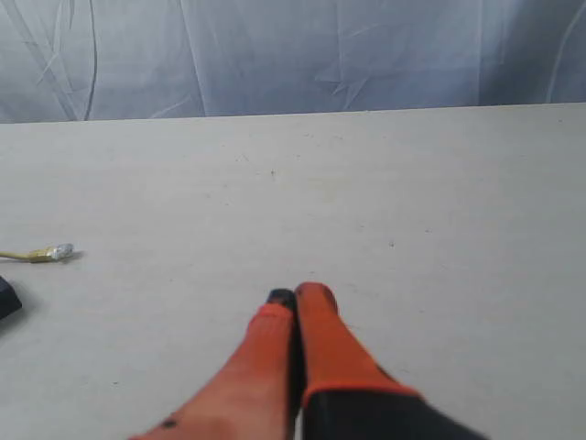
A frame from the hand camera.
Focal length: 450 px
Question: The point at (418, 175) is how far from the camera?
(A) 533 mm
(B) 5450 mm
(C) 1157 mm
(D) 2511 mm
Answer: (A)

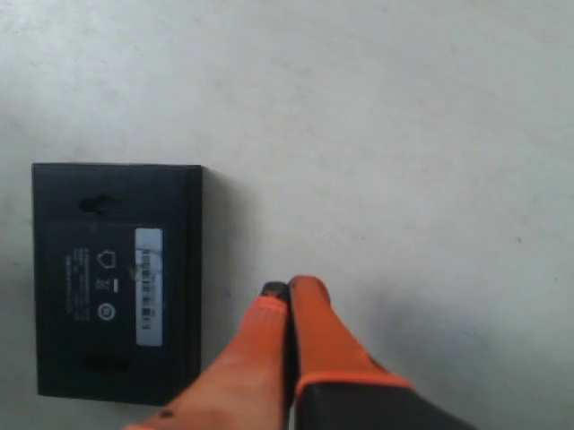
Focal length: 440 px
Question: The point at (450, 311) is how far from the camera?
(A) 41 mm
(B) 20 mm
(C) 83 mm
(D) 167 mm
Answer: (D)

